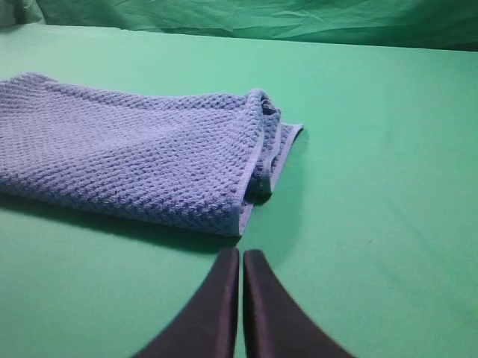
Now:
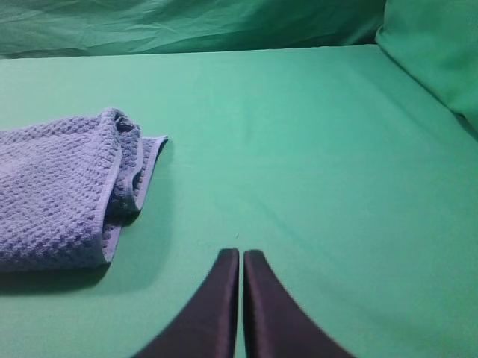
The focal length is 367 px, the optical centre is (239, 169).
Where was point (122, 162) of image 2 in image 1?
[262, 143]
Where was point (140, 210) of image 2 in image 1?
[271, 193]
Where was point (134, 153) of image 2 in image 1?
[273, 136]
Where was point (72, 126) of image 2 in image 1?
[220, 102]
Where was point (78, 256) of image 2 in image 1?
[216, 224]
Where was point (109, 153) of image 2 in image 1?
[254, 133]
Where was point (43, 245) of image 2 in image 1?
[189, 206]
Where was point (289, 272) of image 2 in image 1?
[427, 294]
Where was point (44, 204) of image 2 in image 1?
[192, 170]
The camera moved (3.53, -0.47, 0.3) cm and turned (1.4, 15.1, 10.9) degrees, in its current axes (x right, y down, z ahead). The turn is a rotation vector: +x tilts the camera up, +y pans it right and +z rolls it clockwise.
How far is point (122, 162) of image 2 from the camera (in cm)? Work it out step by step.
Same point in image 1: (262, 143)
Lens distortion: small
Without the rotation = (262, 143) rotated by (-1.4, -15.1, -10.9) degrees = (160, 157)
Disparity in x = 160 - 122 = 38 px
Pixels from centre = 160 - 239 = -79 px
Depth = (focal length * move right - pixels from centre * move ahead) / disparity = (367 * 3.53 - (-79) * 0.3) / 38 = (1295.51 - (-23.7)) / 38 = 1319.21 / 38 = 34.7 cm
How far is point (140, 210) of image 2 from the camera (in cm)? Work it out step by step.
Same point in image 1: (271, 193)
Lens distortion: small
Without the rotation = (271, 193) rotated by (-1.4, -15.1, -10.9) degrees = (179, 205)
Disparity in x = 179 - 140 = 39 px
Pixels from centre = 179 - 239 = -60 px
Depth = (focal length * move right - pixels from centre * move ahead) / disparity = (367 * 3.53 - (-60) * 0.3) / 39 = (1295.51 - (-18)) / 39 = 1313.51 / 39 = 33.7 cm
